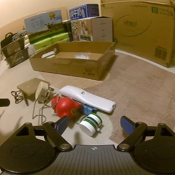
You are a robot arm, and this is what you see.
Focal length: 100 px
- the white remote at x=86, y=98 range from camera: 228mm.
- closer: point x=22, y=77 or the red toy at x=65, y=106: The red toy at x=65, y=106.
- point x=151, y=116 depth from viewpoint: 177mm.
- more remote of the white-and-green jar at x=91, y=124 and point x=151, y=105: Point x=151, y=105.
- the white remote at x=86, y=98–the red toy at x=65, y=106 distance: 59mm.
